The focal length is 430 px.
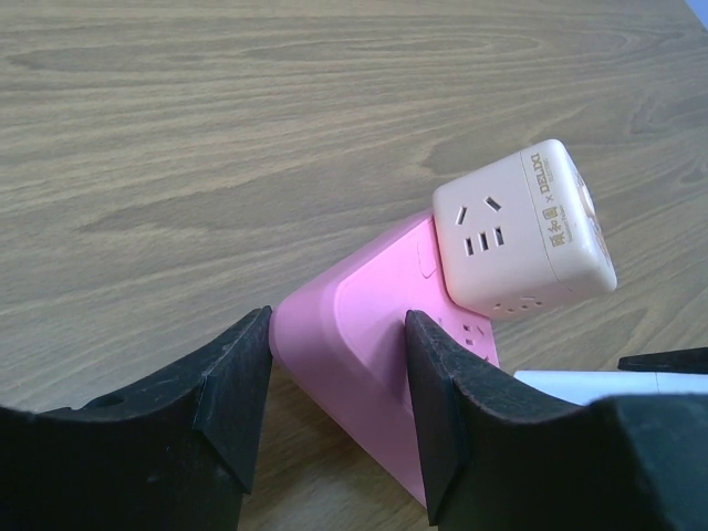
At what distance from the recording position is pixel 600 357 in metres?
0.266

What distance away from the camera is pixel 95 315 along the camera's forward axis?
0.567 ft

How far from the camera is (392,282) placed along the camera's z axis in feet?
0.502

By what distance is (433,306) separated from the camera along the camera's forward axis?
16.8 cm

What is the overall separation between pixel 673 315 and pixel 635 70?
276 millimetres

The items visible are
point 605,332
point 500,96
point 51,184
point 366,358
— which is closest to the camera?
point 366,358

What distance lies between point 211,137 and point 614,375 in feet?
0.678

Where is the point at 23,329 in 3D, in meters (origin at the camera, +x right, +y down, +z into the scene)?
(-0.126, 0.022, 0.162)

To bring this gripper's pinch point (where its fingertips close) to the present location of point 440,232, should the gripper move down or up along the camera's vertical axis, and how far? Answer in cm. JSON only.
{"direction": "up", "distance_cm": 3.3}

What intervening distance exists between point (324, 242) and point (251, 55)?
0.413ft

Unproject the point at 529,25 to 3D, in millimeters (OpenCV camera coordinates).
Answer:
(157, -224, 391)

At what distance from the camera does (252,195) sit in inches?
8.66

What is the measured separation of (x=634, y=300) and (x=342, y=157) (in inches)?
8.83

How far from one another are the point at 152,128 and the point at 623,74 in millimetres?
439

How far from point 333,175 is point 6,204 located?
150 millimetres

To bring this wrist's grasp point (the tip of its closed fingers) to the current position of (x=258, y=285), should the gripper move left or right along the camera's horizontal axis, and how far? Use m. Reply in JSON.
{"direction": "left", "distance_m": 0.040}

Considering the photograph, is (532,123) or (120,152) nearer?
(120,152)

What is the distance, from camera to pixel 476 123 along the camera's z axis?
0.308 m

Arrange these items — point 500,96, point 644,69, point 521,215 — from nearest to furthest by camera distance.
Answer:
point 521,215 → point 500,96 → point 644,69

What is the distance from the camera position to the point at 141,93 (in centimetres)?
21.9

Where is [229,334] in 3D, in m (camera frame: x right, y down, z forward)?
(-0.035, 0.017, 0.118)

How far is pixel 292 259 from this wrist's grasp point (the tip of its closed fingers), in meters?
0.074

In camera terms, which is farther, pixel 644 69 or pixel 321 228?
pixel 644 69

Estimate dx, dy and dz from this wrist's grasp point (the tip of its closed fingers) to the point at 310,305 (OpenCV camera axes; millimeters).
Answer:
(-8, -6, -20)

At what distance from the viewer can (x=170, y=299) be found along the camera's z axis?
18.6 cm

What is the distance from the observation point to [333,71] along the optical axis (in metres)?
0.275
